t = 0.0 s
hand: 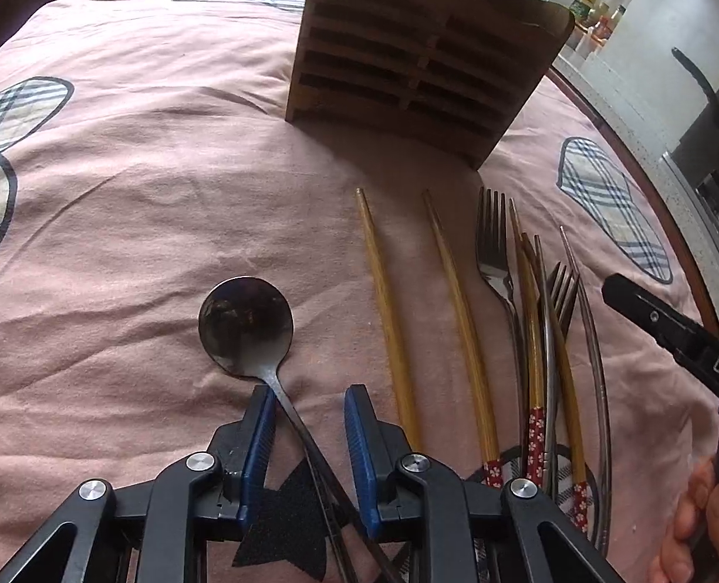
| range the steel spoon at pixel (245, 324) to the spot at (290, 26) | 32 cm |
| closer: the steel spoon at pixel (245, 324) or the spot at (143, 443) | the spot at (143, 443) |
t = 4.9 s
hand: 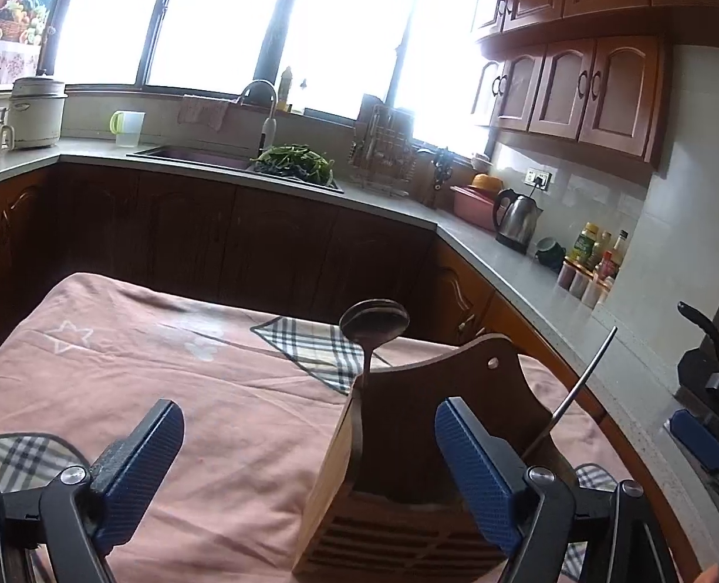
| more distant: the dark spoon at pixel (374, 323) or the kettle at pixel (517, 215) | the kettle |
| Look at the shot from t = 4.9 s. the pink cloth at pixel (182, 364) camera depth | 34 cm |
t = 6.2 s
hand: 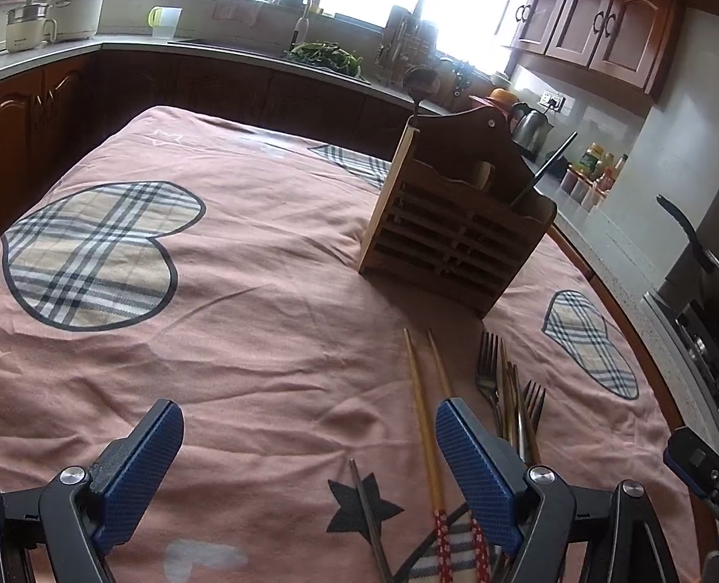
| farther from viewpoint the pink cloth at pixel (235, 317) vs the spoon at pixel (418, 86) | the spoon |
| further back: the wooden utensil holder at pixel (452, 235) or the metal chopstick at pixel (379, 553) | the wooden utensil holder |
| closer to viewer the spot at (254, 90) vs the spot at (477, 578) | the spot at (477, 578) |
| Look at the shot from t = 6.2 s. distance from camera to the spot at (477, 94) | 164 cm |
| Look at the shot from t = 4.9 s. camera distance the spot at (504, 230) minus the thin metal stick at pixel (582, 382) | 118 cm |
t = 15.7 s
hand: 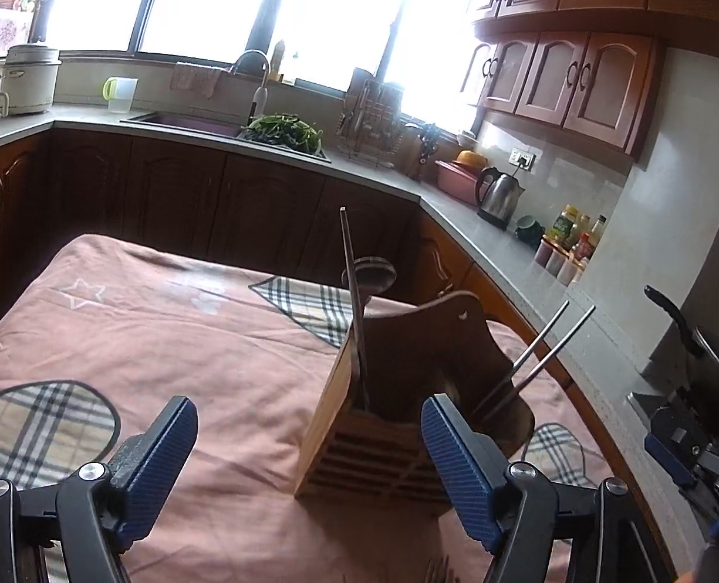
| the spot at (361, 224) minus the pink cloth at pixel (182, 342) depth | 98 cm |
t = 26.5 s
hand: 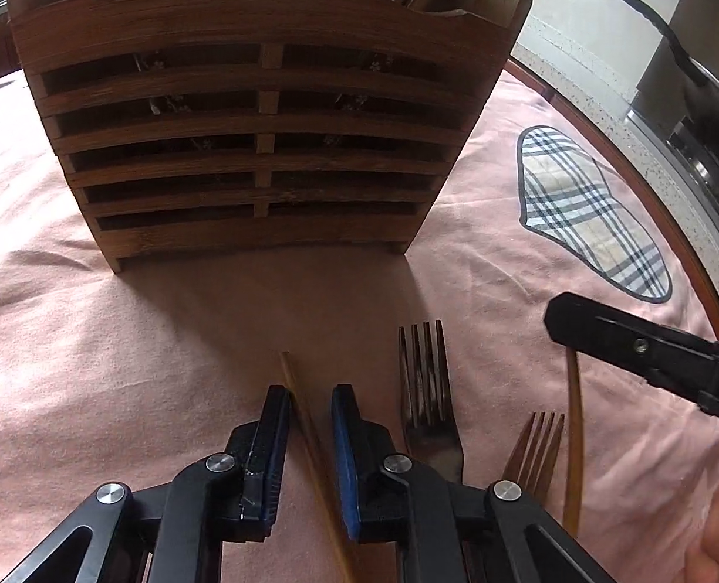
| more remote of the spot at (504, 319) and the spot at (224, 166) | the spot at (504, 319) |
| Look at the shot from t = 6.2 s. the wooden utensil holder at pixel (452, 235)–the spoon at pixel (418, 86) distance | 13 cm |
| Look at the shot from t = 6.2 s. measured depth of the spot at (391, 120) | 127 cm |
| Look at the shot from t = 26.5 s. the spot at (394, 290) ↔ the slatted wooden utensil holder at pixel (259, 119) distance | 9 cm |
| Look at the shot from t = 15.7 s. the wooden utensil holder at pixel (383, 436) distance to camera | 22 cm |
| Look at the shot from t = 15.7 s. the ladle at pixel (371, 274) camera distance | 22 cm |
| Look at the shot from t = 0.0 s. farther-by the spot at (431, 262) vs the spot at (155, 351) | 7 cm |
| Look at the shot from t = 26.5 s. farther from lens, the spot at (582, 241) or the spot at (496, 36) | the spot at (582, 241) |
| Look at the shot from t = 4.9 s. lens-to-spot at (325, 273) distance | 130 cm |
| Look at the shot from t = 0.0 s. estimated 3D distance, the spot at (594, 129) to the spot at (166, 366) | 60 cm |
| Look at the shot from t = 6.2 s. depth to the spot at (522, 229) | 29 cm |
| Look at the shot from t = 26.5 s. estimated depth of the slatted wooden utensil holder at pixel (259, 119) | 10 cm |
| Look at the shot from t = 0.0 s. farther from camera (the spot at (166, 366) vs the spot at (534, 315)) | the spot at (534, 315) |
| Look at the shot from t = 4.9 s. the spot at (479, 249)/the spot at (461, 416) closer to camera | the spot at (461, 416) |
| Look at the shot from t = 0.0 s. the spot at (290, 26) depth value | 28 cm |
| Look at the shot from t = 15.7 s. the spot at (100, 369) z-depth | 27 cm |
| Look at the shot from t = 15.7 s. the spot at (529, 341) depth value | 71 cm |
